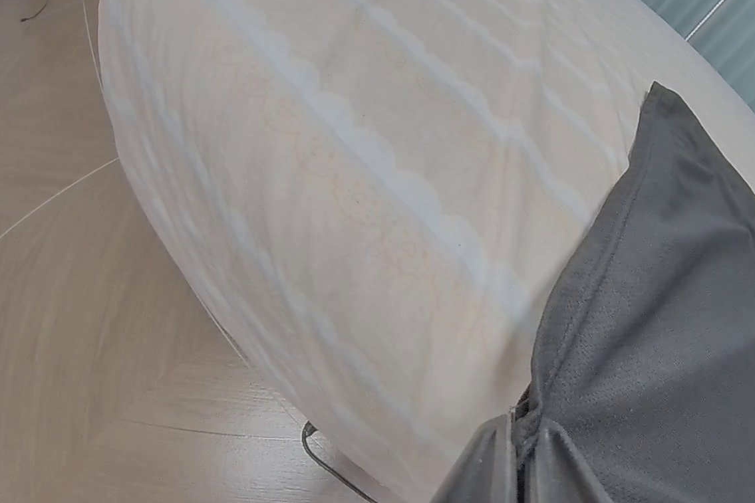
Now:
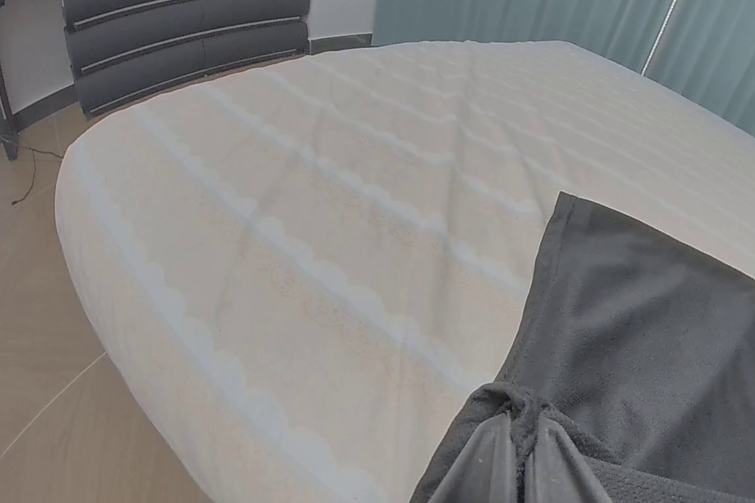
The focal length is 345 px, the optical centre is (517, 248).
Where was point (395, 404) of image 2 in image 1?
[501, 180]
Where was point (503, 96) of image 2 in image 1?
[574, 4]
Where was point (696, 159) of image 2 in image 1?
[725, 123]
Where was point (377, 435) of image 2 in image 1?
[484, 198]
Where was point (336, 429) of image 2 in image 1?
[446, 182]
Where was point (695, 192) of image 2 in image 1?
[723, 144]
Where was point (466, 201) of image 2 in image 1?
[552, 63]
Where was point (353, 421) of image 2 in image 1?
[462, 181]
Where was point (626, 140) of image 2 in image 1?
[673, 82]
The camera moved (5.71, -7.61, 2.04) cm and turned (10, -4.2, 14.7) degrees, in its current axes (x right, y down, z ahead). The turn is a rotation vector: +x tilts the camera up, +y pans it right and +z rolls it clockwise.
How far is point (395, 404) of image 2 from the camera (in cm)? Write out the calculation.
Same point in image 1: (501, 180)
Lens distortion: too large to triangulate
Depth ≈ 14.9 cm
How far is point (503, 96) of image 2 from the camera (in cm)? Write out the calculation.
Same point in image 1: (574, 4)
Lens distortion: too large to triangulate
Depth ≈ 48.9 cm
